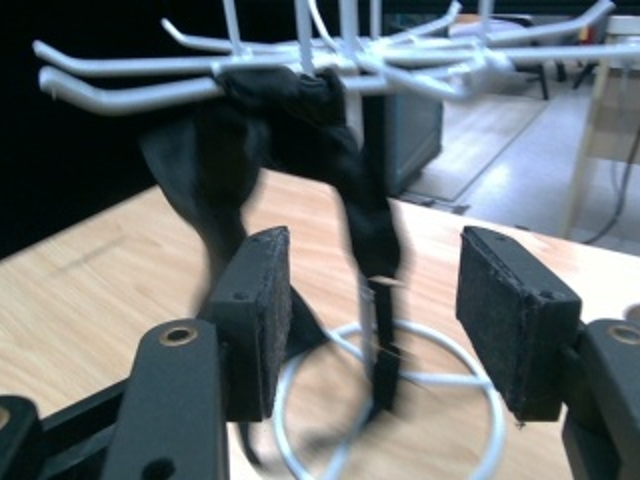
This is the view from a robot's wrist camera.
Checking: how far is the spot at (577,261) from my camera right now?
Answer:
36.5 cm
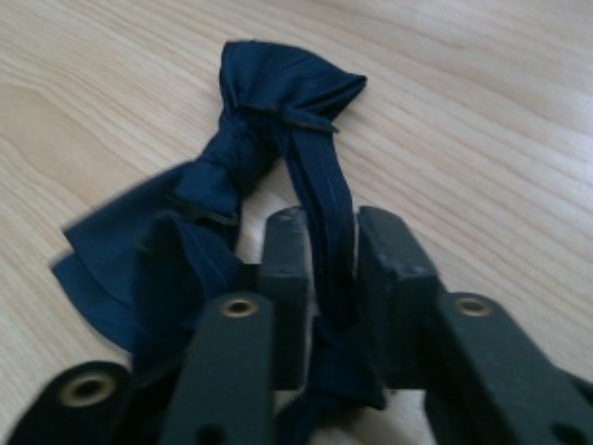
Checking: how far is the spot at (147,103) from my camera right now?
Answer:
15.9 cm
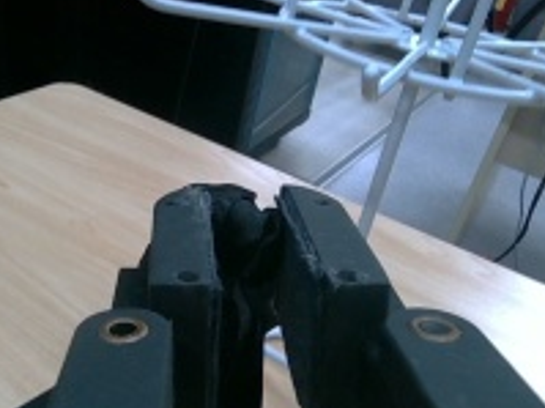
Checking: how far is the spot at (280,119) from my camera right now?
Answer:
198.2 cm
